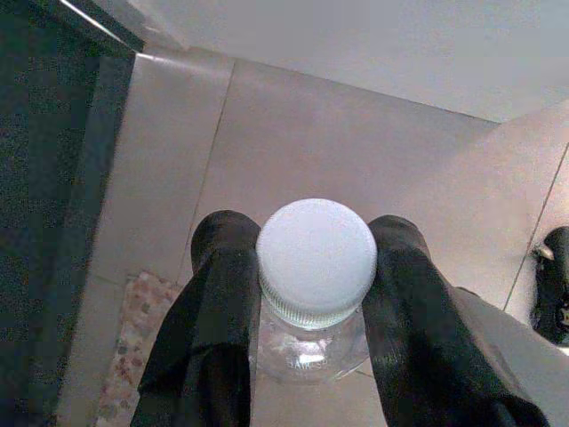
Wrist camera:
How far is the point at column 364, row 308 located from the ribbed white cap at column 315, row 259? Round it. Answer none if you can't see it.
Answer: 2 centimetres.
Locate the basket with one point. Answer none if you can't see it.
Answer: none
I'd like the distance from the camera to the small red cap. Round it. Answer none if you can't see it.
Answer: none
